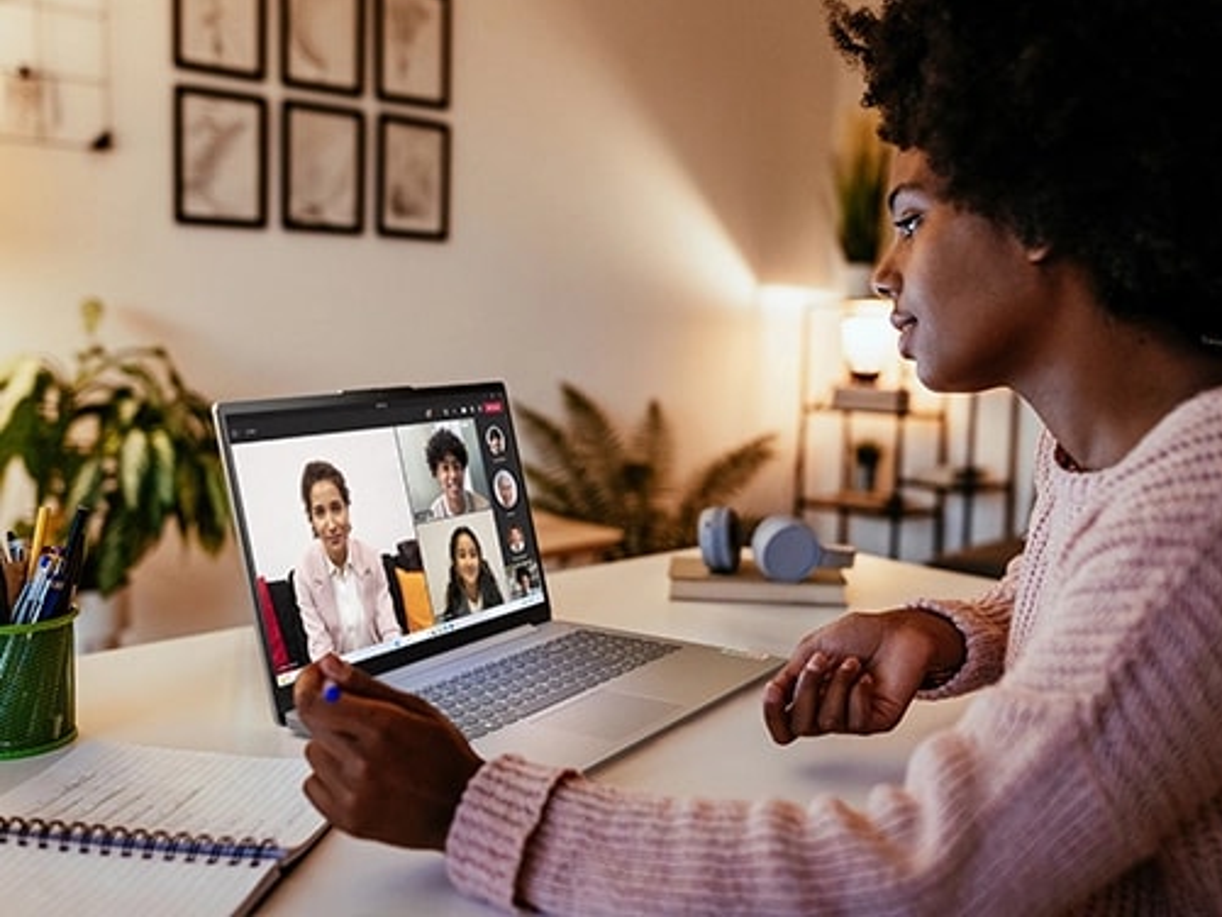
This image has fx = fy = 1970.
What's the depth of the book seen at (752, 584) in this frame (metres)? 2.09 metres from the camera.
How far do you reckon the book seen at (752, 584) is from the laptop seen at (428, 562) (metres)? 0.45 metres or so.
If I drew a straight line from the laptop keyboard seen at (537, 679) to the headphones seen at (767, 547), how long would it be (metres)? Best guess: 0.42 metres.
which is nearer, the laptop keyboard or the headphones The laptop keyboard, by the look of it.
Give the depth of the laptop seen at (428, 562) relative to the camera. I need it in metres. About 1.74 metres from the camera.
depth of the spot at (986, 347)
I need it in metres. Somewhere near 1.47 metres.
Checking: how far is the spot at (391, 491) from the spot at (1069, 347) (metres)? approx 0.62 metres
